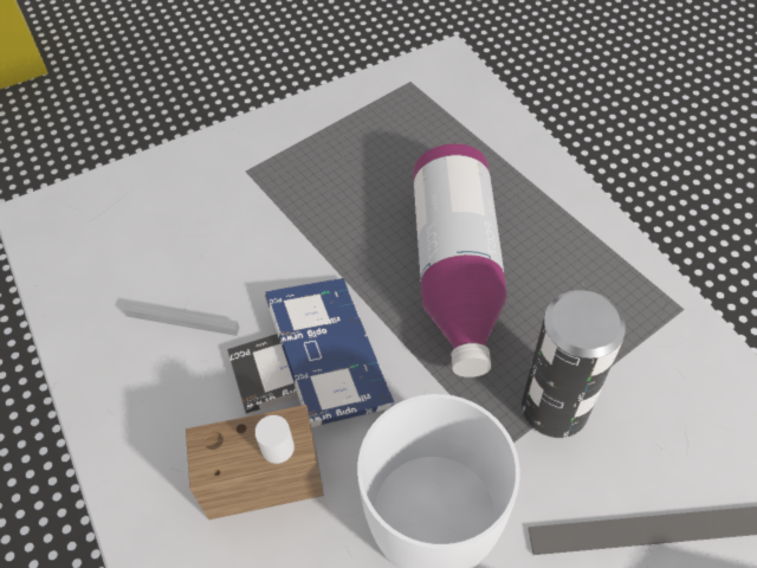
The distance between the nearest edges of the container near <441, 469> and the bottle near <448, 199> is 5.4 centimetres.
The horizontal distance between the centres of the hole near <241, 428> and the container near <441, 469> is 14.3 centimetres.
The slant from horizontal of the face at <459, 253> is 7 degrees.
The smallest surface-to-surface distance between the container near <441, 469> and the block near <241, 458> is 3.2 centimetres.
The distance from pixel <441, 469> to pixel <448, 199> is 22.4 centimetres.
